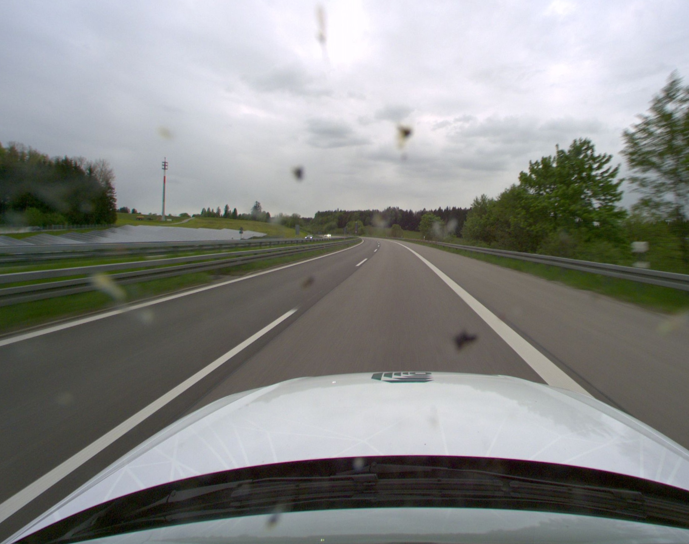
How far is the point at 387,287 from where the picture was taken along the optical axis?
36.1ft

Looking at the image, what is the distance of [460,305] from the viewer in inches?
306

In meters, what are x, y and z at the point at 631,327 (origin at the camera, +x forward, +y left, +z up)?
(5.39, -4.59, -0.90)

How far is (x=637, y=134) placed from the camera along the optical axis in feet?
51.3

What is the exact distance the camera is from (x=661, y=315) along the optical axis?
619 cm

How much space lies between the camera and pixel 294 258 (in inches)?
941

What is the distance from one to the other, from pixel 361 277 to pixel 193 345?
865 cm

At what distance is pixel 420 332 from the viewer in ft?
18.9

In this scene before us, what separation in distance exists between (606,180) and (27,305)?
32367 millimetres

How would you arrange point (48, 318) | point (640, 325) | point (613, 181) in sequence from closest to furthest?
point (640, 325) < point (48, 318) < point (613, 181)

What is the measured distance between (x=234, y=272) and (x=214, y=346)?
11101 millimetres

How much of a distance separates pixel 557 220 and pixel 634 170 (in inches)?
707

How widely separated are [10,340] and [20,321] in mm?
811

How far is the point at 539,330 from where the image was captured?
5.49 m

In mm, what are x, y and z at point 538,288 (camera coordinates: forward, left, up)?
(9669, -5421, -481)

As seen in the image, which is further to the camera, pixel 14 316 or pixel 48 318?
pixel 48 318

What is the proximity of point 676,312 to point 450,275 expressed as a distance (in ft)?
25.3

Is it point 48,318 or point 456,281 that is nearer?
point 48,318

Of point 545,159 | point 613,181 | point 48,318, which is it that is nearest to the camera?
point 48,318

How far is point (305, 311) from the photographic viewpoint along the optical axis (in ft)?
25.5

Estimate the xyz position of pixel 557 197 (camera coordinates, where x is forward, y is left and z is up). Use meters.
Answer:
(26.37, -16.75, 5.73)

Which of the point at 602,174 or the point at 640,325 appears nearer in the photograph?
the point at 640,325

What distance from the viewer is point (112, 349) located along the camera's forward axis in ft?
19.0
